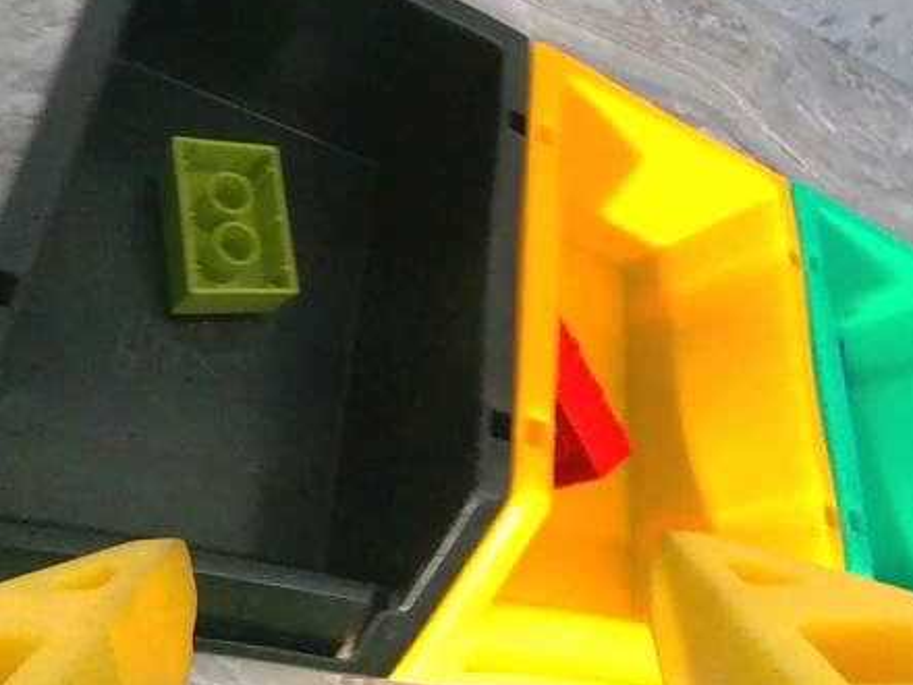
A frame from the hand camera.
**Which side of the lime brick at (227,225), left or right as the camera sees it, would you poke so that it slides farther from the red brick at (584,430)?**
Right

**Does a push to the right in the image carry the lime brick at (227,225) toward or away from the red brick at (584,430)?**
Toward

